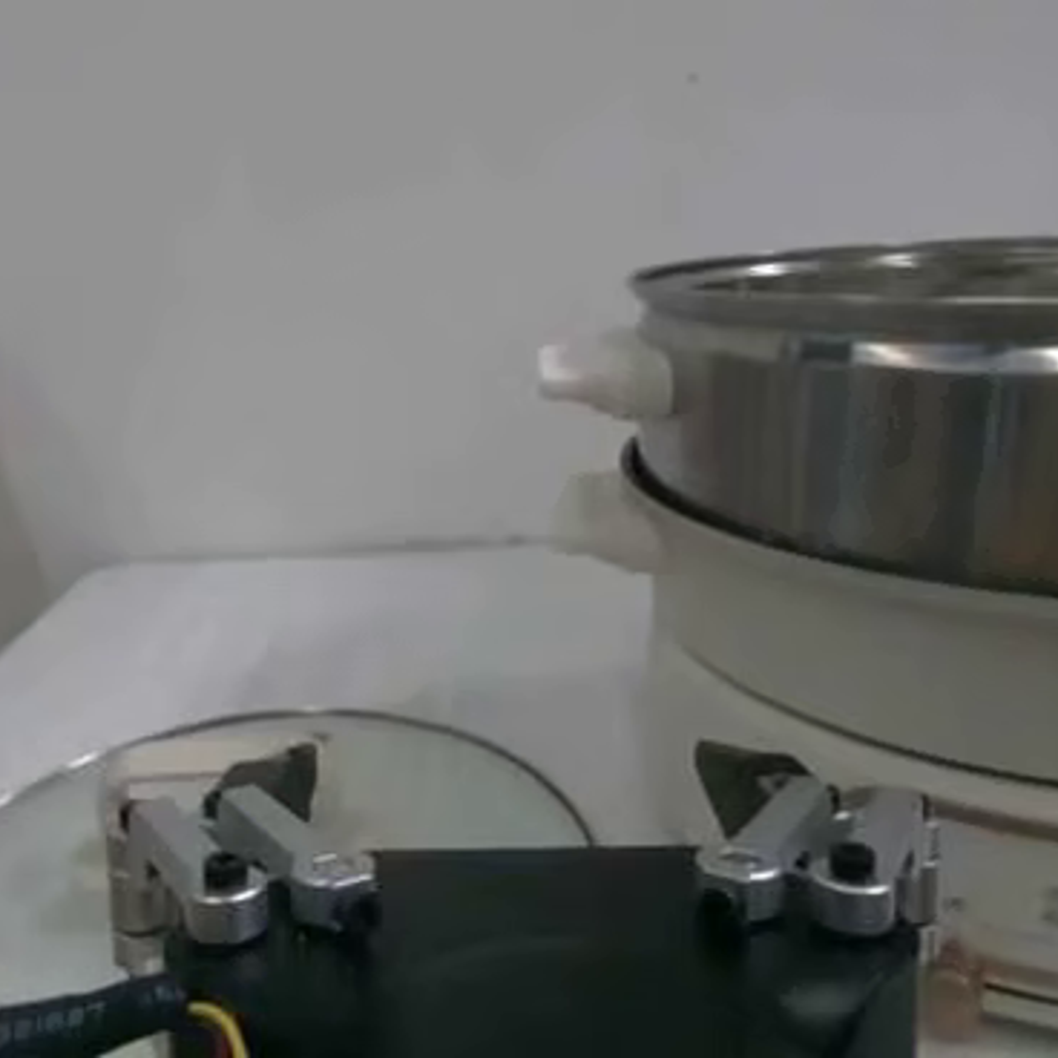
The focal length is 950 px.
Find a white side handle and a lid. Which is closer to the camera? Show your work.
White side handle: at (608, 372), depth ≈ 32.3 cm
Lid: at (1030, 274), depth ≈ 43.6 cm
Depths: 32.3 < 43.6
Closer: white side handle
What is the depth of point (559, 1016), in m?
0.130
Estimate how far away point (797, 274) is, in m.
0.449
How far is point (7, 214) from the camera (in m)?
0.664
